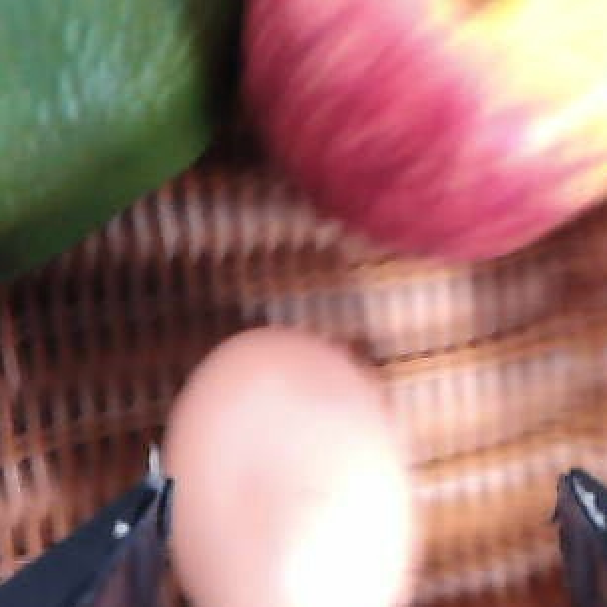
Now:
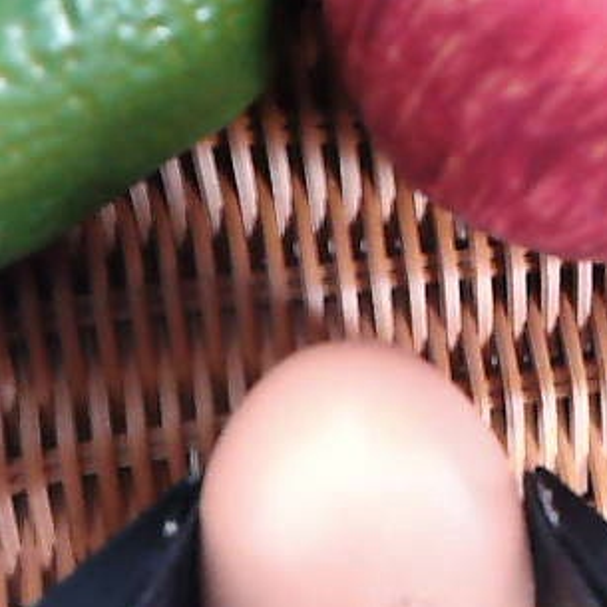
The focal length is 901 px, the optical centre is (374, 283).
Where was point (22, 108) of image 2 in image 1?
[44, 157]
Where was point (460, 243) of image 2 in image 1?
[355, 264]
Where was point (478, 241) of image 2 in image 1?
[369, 262]
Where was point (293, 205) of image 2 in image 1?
[230, 237]
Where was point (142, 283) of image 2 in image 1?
[117, 297]
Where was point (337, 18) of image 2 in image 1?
[251, 99]
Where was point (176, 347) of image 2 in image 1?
[142, 346]
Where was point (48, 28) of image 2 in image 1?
[63, 105]
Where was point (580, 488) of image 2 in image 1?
[452, 447]
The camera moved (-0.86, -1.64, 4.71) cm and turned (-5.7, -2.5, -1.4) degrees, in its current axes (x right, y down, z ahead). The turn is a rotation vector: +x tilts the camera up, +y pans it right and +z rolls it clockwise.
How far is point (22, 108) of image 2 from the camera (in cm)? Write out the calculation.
In image 1: (44, 157)
Lens distortion: small
Without the rotation = (44, 157) rotated by (5.7, 2.5, 1.4) degrees = (86, 59)
Disparity in x = 86 - 22 = 64 px
Pixels from centre = 86 - 374 = -288 px
Depth = (focal length * move right - pixels from centre * move ahead) / disparity = (901 * (-0.86) - (-288) * 4.71) / 64 = (-774.86 - (-1356.48)) / 64 = 581.62 / 64 = 9.1 cm
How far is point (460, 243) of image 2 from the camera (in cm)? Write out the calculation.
In image 1: (355, 264)
Lens distortion: small
Without the rotation = (355, 264) rotated by (5.7, 2.5, 1.4) degrees = (396, 174)
Disparity in y = 174 - 243 = -69 px
Pixels from centre = 174 - 283 = -109 px
Depth = (focal length * move down - pixels from centre * move ahead) / disparity = (901 * (-1.64) - (-109) * 4.71) / (-69) = (-1477.64 - (-513.39)) / (-69) = -964.25 / (-69) = 14.0 cm
